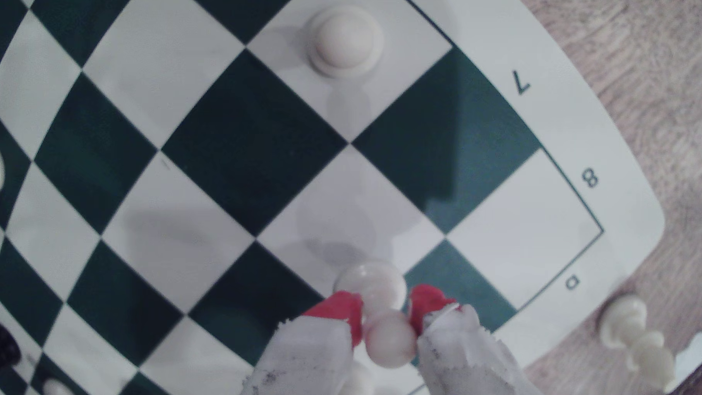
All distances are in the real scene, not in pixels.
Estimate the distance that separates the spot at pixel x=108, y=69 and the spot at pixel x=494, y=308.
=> It comes to 13.4 cm.
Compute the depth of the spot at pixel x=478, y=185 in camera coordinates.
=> The depth is 12.4 cm.
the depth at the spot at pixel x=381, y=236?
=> Depth: 12.9 cm.
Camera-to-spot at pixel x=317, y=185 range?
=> The camera is 12.4 cm from the spot at pixel x=317, y=185.
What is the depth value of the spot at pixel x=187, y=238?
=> Looks like 12.9 cm.
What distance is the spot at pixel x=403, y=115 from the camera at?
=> It's roughly 11.8 cm from the lens.
